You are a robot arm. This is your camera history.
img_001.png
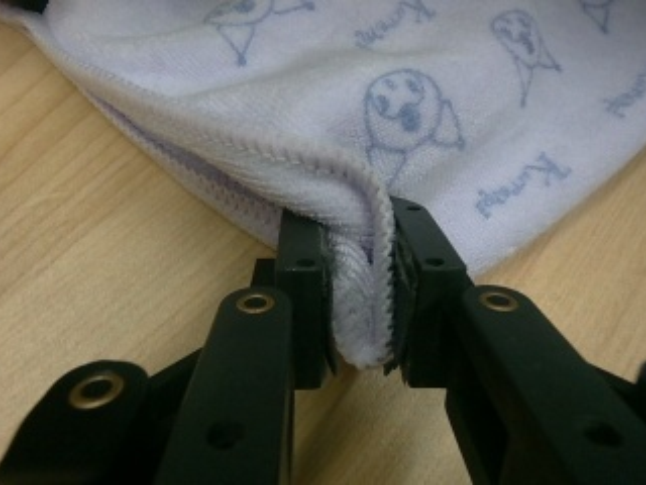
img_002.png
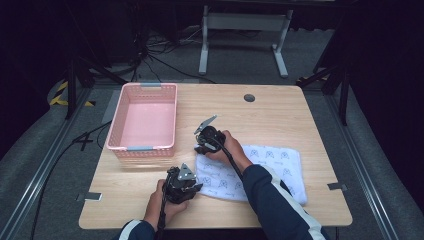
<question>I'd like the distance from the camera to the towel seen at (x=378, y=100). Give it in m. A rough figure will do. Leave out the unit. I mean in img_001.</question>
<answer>0.11</answer>
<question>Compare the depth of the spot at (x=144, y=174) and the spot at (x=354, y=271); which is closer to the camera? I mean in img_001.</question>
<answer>spot at (x=354, y=271)</answer>
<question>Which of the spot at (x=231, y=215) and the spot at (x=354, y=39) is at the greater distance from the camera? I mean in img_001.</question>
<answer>spot at (x=354, y=39)</answer>
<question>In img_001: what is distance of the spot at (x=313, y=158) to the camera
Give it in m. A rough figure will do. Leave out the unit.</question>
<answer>0.09</answer>
